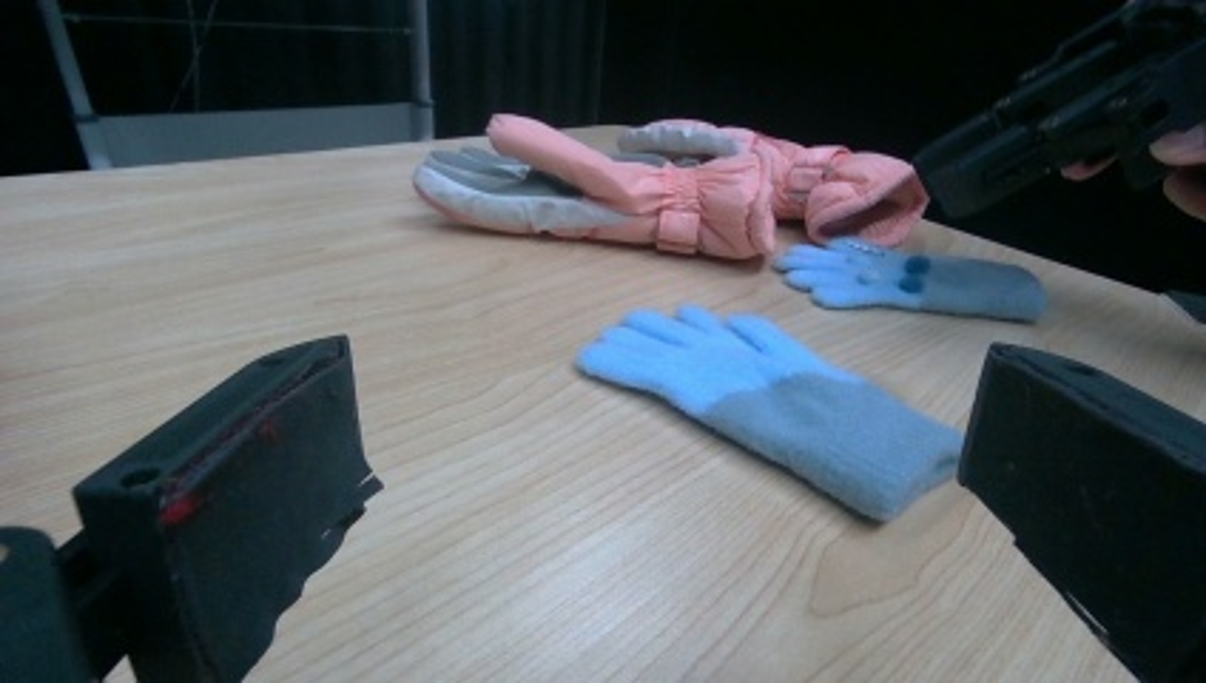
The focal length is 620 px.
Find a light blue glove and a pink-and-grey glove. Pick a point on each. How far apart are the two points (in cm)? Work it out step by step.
Light blue glove: at (857, 277), depth ≈ 33.1 cm
Pink-and-grey glove: at (556, 189), depth ≈ 34.8 cm
Difference across the image ≈ 17.1 cm
Depth difference = 34.8 − 33.1 = 1.7 cm
Distance = √(difference across the image² + depth difference²) = √(17.1² + 1.7²) = 17.2 cm
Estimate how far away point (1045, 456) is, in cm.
7.5
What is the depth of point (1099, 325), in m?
0.324
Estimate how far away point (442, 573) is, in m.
0.155
